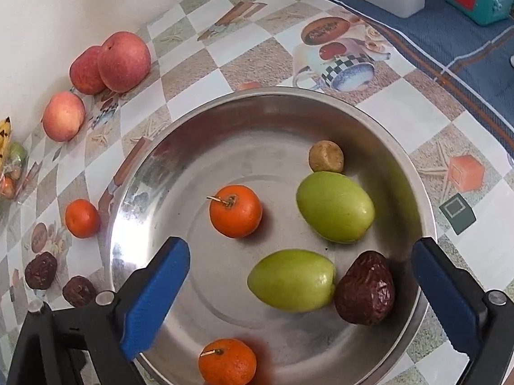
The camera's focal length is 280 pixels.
(1) Hey, how would you shift the small tan round fruit seen at x=326, y=156 so it ends up where the green fruit seen at x=333, y=205 is? Use the camera's left/right, up/down and forward/back. Give it in cm.
Solution: 0.2 cm to the right; 2.9 cm down; 2.8 cm back.
(2) Check this for me: is the green fruit seen at x=333, y=205 narrower than 10 cm?
Solution: Yes.
